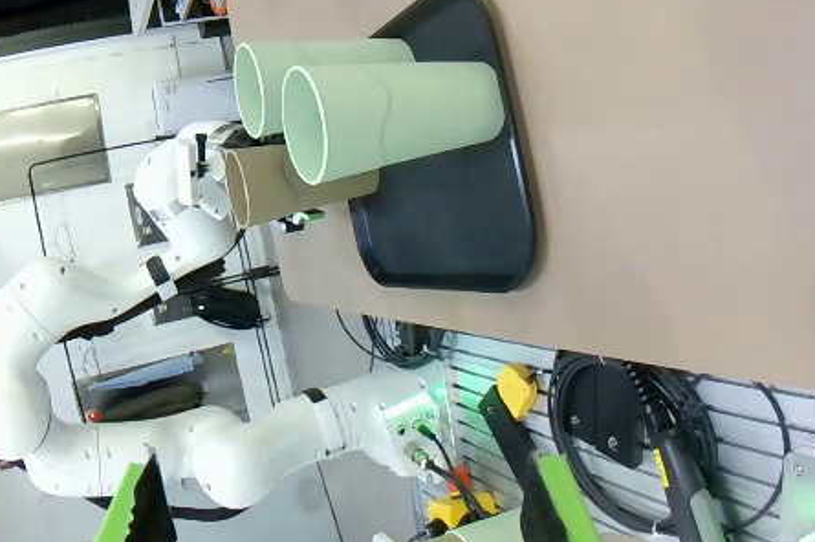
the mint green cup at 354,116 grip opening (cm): 7.1
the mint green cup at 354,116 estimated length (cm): 17.2
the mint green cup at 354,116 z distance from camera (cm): 43.8
